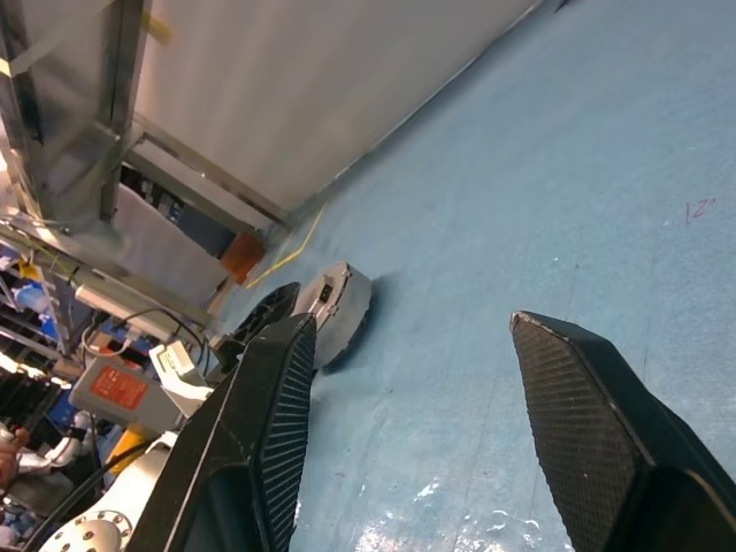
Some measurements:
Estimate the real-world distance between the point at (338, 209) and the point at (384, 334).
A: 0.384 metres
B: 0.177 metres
A: 0.384 metres

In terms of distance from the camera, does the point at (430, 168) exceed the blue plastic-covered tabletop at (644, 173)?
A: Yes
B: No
A: Yes

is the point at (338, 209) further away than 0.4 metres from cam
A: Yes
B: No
A: Yes

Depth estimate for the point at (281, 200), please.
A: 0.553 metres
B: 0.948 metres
B: 0.948 metres

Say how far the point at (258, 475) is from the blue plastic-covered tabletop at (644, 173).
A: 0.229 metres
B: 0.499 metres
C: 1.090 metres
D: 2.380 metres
A: 0.229 metres

